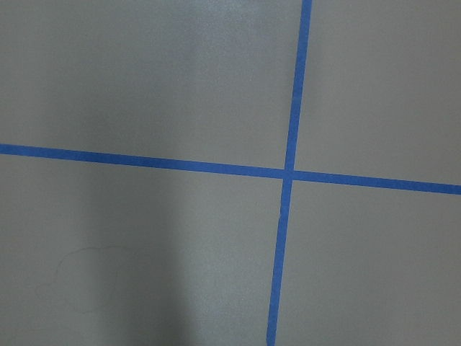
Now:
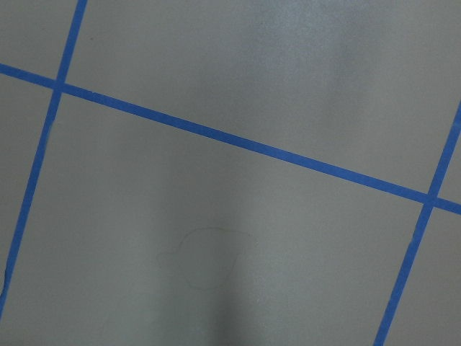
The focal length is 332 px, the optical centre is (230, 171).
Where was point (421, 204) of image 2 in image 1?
[281, 180]
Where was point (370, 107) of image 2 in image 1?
[212, 98]
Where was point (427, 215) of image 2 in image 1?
[289, 189]
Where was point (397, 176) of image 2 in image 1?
[252, 159]
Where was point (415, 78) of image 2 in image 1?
[247, 62]
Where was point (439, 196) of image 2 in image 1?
[295, 169]
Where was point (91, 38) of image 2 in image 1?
out of view
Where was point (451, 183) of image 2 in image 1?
[303, 154]
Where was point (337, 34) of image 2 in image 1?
[163, 32]
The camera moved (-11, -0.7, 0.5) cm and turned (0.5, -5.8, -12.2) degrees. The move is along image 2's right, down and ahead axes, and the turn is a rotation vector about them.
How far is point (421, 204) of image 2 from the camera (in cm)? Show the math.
Same point in image 1: (281, 180)
Lens distortion: small
Corrected for the turn = (281, 180) rotated by (-0.5, 5.8, 12.2) degrees = (312, 198)
Parallax in x = 312 − 421 = -109 px
Pixels from centre = 312 − 230 = 82 px
Depth = (focal length × move right − pixels from centre × move ahead) ÷ parallax = (332 × (-11) − 82 × 0.5) ÷ (-109) = (-3652 − 41) ÷ (-109) = -3693 ÷ (-109) = 33.9 cm
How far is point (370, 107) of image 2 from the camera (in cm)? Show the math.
Same point in image 1: (212, 98)
Lens distortion: small
Corrected for the turn = (212, 98) rotated by (-0.5, 5.8, 12.2) degrees = (261, 102)
Parallax in x = 261 − 370 = -109 px
Pixels from centre = 261 − 230 = 31 px
Depth = (focal length × move right − pixels from centre × move ahead) ÷ parallax = (332 × (-11) − 31 × 0.5) ÷ (-109) = (-3652 − 15.5) ÷ (-109) = -3667.5 ÷ (-109) = 33.6 cm
